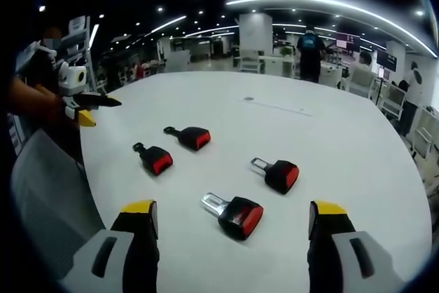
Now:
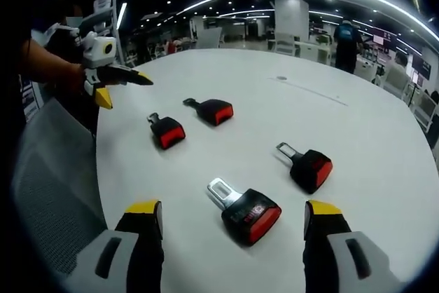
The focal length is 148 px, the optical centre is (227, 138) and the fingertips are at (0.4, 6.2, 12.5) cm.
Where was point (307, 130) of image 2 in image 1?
[275, 144]
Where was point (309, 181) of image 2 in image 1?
[282, 185]
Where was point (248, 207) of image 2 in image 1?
[238, 210]
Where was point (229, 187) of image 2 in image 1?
[218, 199]
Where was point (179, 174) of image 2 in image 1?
[174, 194]
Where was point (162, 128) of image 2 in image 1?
[152, 157]
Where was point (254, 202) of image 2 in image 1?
[242, 205]
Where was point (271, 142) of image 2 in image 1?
[245, 158]
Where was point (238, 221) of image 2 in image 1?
[232, 221]
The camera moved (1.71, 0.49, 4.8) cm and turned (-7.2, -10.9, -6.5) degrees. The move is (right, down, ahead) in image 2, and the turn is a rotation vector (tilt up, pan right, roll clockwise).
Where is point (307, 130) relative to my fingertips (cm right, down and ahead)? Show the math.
In image 1: (275, 144)
Lens distortion: too large to triangulate
Depth by eye ≈ 25.7 cm
Right of the camera ≈ 15.6 cm
Down from the camera ≈ -1.7 cm
From the fingertips = (right, down, depth) - fingertips = (15.6, -1.7, 25.7) - (0.4, 6.2, 12.5) = (15.2, -7.9, 13.2) cm
Is that point where the fingertips would close? no
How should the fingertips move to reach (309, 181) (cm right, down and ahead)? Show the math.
In image 1: (282, 185)
Lens distortion: too large to triangulate
Depth by eye ≈ 15.8 cm
Right of the camera ≈ 10.3 cm
Down from the camera ≈ 5.4 cm
From the fingertips = (right, down, depth) - fingertips = (10.3, 5.4, 15.8) - (0.4, 6.2, 12.5) = (9.9, -0.8, 3.3) cm
Is that point where the fingertips would close? no
